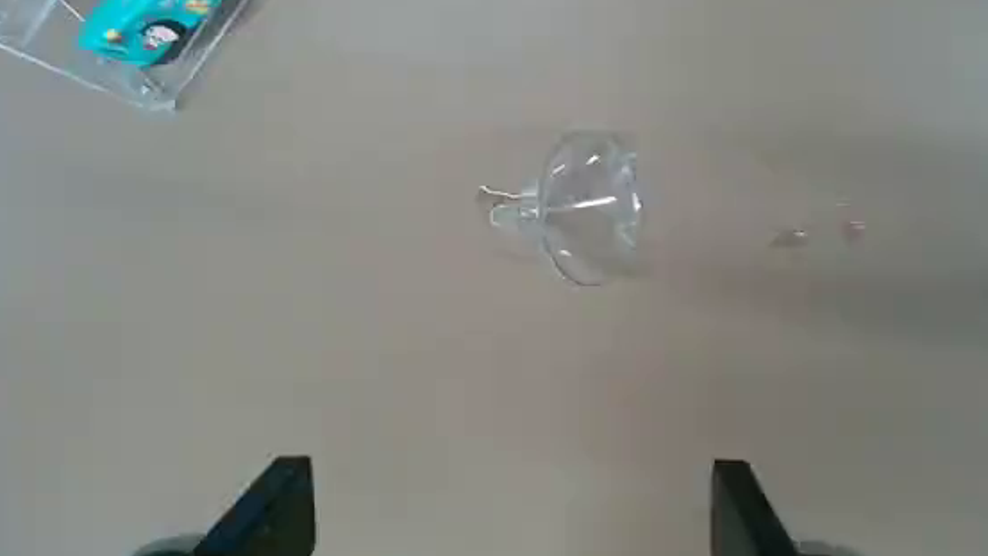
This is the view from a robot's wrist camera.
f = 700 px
L/R offset to the funnel @ [586, 206] from the tips in centimetres?
=> 2.8 cm to the right
how far up or down should you move the gripper, in its own frame, to line up on the funnel @ [586, 206] in centimetres?
=> 3.1 cm up
Report the distance the funnel @ [586, 206] lies ahead of the fingertips along the gripper's heading. Answer in centimetres.
=> 40.3 cm
